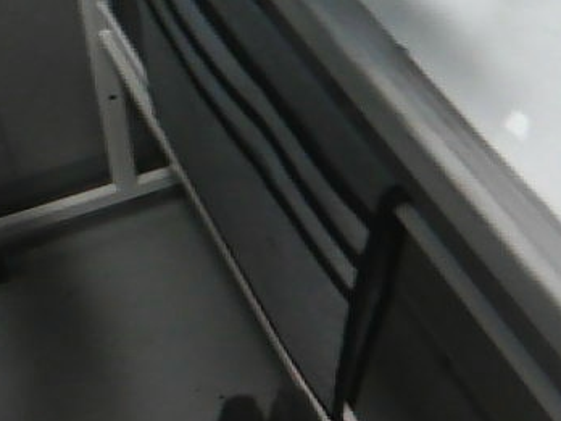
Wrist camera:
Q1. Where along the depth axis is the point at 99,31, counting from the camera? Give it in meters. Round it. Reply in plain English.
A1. 1.0 metres or so.

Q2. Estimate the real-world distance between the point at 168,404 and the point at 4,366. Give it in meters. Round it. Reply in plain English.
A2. Straight line: 0.3 metres.

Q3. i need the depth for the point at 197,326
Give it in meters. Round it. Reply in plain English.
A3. 1.3 metres, roughly.

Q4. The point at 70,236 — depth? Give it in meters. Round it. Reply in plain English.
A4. 1.4 metres or so.

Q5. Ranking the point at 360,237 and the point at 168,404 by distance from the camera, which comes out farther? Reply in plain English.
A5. Looks like the point at 168,404.

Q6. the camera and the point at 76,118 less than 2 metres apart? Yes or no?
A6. Yes

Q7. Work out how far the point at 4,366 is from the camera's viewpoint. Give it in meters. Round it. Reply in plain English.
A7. Approximately 1.2 metres.

